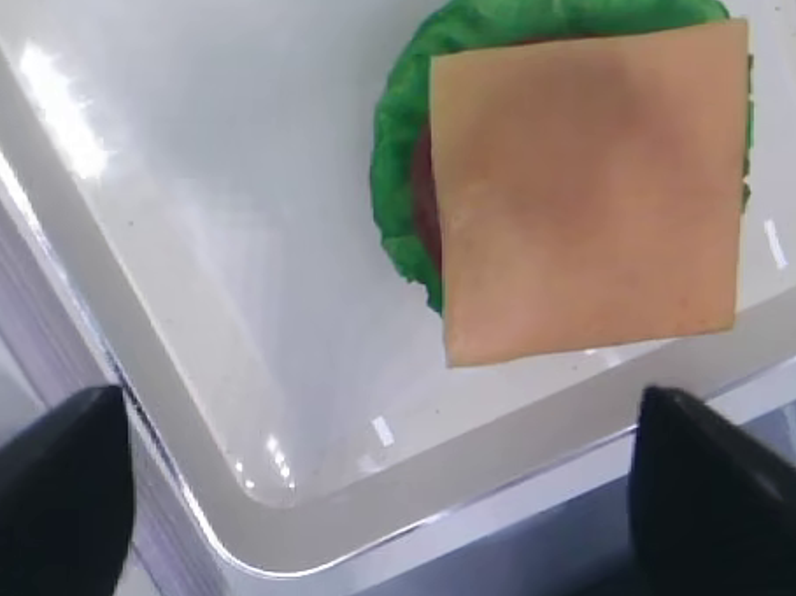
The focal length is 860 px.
Prompt: How far laterally do the gripper fingers have to travel to be aligned with the cheese at pixel x=586, y=191 in centimetres? Count right as positive.
Response: +5.7

Prompt: How far is the cheese at pixel x=586, y=191 beyond where the jaws currently end, along the gripper axis in centimetres?
Response: 11.8

